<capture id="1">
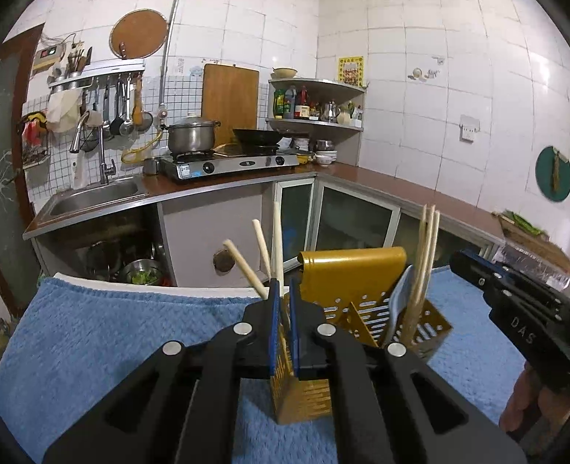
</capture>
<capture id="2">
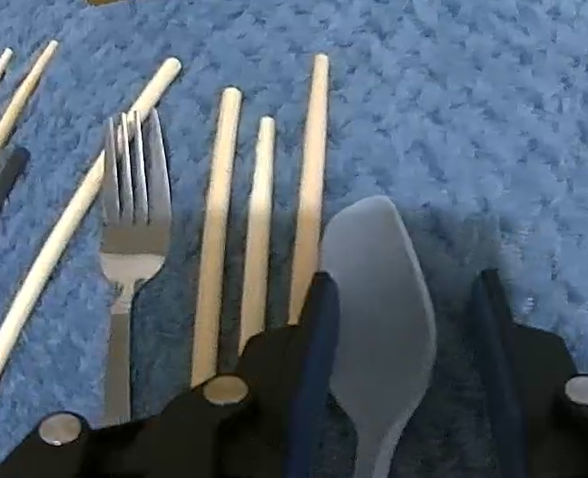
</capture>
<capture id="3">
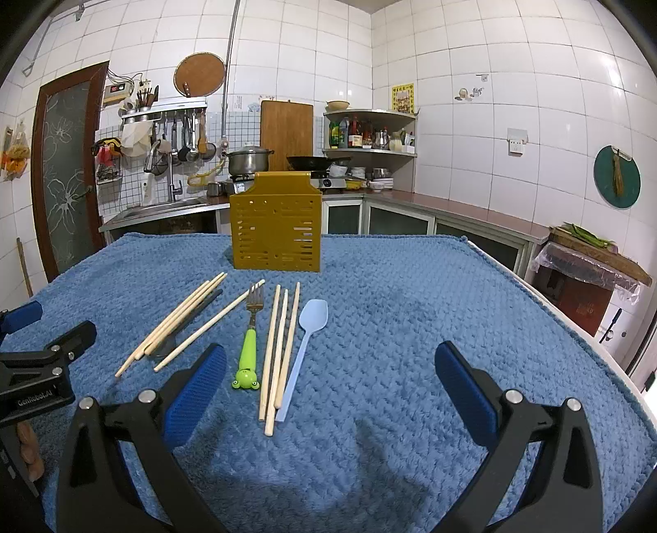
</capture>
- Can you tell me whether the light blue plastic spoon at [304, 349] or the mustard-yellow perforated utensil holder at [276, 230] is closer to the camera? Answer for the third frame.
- The light blue plastic spoon
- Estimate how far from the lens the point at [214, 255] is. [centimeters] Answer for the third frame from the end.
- 112.7 centimeters
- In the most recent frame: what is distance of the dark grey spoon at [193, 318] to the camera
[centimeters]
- 28.1 centimeters
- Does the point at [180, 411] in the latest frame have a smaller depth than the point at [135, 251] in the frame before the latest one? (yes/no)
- Yes
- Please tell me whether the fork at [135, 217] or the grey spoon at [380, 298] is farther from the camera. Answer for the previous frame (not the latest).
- The fork
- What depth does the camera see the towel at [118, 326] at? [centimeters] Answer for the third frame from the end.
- 24.6 centimeters
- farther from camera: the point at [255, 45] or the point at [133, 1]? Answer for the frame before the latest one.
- The point at [133, 1]
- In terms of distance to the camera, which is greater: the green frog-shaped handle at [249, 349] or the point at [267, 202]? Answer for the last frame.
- The point at [267, 202]
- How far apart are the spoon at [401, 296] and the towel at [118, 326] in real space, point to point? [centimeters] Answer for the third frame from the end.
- 37.4 centimeters
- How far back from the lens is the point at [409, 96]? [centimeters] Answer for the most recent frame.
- 164.4 centimeters
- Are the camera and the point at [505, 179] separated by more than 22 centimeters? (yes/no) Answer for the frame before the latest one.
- No
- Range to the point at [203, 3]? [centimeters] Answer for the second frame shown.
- 20.3 centimeters
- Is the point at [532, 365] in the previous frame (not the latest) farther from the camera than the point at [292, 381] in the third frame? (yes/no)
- No
